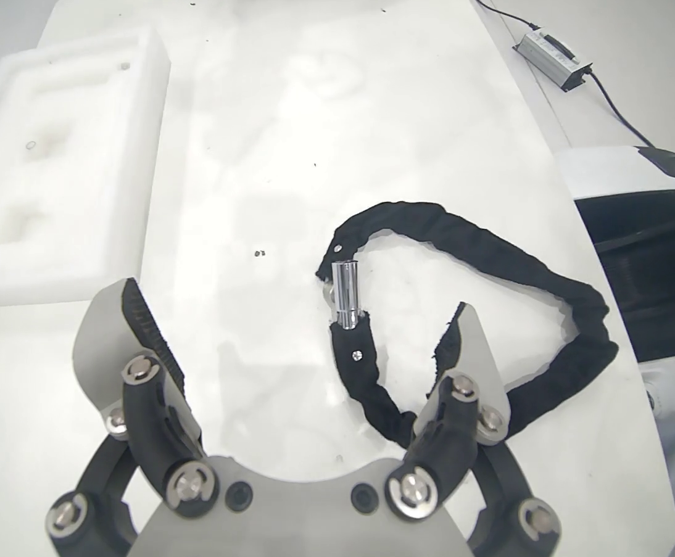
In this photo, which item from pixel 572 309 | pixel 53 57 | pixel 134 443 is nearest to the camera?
pixel 134 443

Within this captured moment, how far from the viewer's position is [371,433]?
0.684 ft

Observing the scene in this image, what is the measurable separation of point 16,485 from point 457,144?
1.577 feet

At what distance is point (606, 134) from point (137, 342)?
1.597 metres

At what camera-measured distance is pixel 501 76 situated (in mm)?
337

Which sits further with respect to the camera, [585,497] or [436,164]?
[436,164]

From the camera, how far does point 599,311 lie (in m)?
0.228

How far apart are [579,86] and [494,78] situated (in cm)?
131.0

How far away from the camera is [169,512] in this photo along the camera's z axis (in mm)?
50

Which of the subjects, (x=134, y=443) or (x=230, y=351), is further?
(x=230, y=351)

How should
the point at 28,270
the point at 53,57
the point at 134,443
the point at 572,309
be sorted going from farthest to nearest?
the point at 53,57 → the point at 572,309 → the point at 28,270 → the point at 134,443

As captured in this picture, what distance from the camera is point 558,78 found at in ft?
3.913

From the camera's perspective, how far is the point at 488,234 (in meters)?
0.250

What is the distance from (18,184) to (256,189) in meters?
0.222

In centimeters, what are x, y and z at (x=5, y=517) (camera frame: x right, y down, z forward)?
(-25.2, 18.3, 16.7)

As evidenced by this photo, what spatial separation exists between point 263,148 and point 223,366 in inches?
8.32

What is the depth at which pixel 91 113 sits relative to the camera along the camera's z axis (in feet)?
0.848

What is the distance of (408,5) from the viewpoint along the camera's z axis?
1.235 ft

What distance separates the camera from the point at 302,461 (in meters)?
0.199

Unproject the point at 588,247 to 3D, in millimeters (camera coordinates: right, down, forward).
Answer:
(218, -27, 270)

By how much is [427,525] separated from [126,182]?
11.86 inches

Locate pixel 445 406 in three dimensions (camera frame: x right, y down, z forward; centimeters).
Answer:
(3.0, 3.5, 8.3)

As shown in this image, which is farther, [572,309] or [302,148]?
[302,148]
